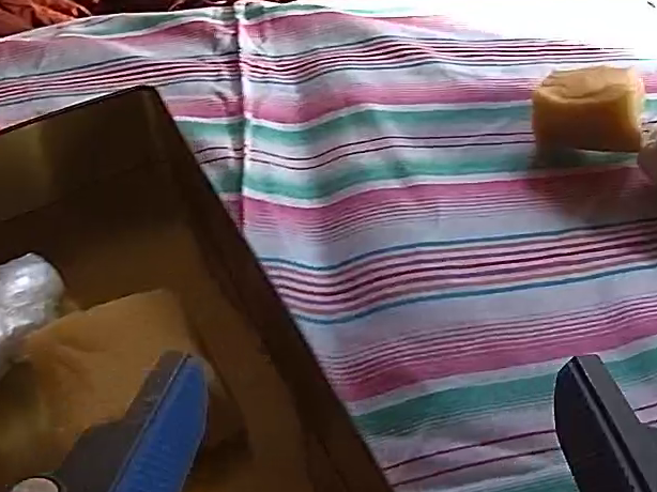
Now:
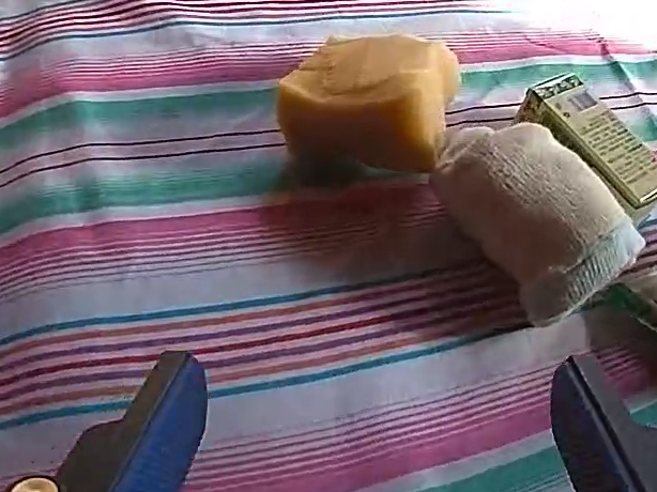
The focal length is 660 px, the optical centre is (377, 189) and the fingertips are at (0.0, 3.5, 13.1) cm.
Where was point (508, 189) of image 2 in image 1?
out of view
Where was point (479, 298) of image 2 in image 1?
out of view
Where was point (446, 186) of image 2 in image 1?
[651, 159]
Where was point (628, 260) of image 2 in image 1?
out of view
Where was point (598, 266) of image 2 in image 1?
out of view
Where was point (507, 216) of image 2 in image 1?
out of view
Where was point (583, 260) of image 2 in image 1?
out of view
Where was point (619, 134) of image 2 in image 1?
out of view
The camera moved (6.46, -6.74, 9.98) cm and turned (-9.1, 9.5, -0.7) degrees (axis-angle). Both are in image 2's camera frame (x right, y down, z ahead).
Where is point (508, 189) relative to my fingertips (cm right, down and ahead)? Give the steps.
Same point in image 1: out of view, so can't triangulate
Depth ~ 22.7 cm
Right of the camera = (x - centre x) * depth / focal length = (508 - 377) * 22.7 / 660 = 4.5 cm
Down from the camera = (y - centre y) * depth / focal length = (189 - 189) * 22.7 / 660 = 0.0 cm
Offset = (right, down, depth) - fingertips = (4.5, 0.0, 22.7) - (0.0, 3.5, 13.1) = (4.5, -3.5, 9.6) cm
If I closed now, would that point be between the fingertips? no
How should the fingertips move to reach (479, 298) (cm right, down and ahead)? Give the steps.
Same point in image 1: out of view, so can't triangulate
Depth ~ 24.2 cm
Right of the camera = (x - centre x) * depth / focal length = (479 - 377) * 24.2 / 660 = 3.7 cm
Down from the camera = (y - centre y) * depth / focal length = (298 - 189) * 24.2 / 660 = 4.0 cm
Offset = (right, down, depth) - fingertips = (3.7, 4.0, 24.2) - (0.0, 3.5, 13.1) = (3.7, 0.5, 11.1) cm
If I closed now, would that point be between the fingertips? no
